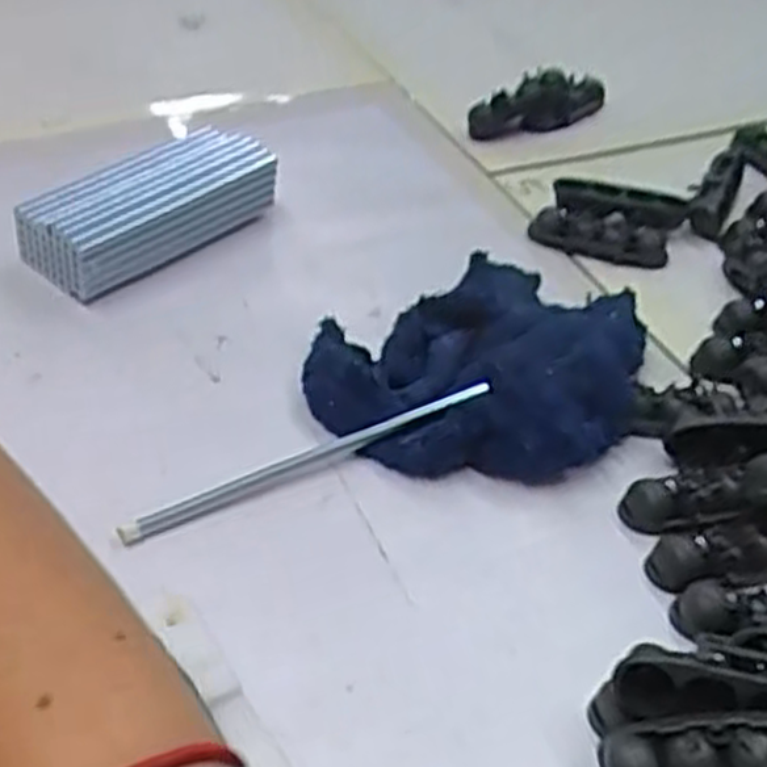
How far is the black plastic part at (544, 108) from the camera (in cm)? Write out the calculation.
Edges: (468, 113), (605, 90)
Real size ≈ 7.9 cm
Size in pixels = √((605 - 468)² + (113 - 90)²) = 139 px
Focal length ≈ 1030 px
Depth = focal length · real size / size in pixels = 1030 · 7.9 / 139 = 58.5 cm
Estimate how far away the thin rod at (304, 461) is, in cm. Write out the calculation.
Edges: (118, 538), (489, 386)
Real size ≈ 14.9 cm
Size in pixels = √((489 - 118)² + (538 - 386)²) = 401 px
Depth = focal length · real size / size in pixels = 1030 · 14.9 / 401 = 38.3 cm
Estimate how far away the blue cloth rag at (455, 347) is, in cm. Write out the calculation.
Edges: (303, 362), (643, 362)
Real size ≈ 13.7 cm
Size in pixels = 643 - 303 = 340 px
Depth = focal length · real size / size in pixels = 1030 · 13.7 / 340 = 41.5 cm
